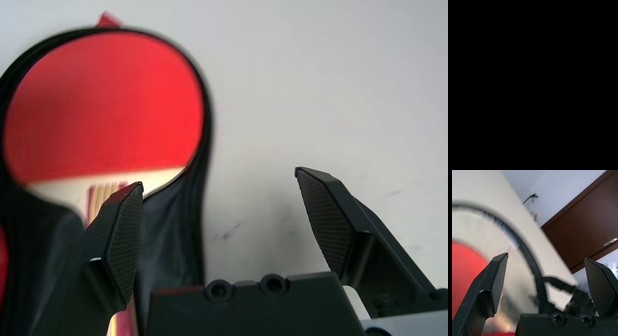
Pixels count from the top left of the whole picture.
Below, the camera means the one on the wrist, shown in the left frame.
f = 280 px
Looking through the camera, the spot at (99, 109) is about 22.5 centimetres away.
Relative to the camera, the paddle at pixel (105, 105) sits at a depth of 22.7 centimetres.
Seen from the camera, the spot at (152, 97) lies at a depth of 23.6 centimetres.
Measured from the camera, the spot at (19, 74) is 23.0 centimetres away.
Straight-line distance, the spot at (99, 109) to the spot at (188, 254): 13.6 centimetres.
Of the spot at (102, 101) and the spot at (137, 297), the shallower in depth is the spot at (137, 297).
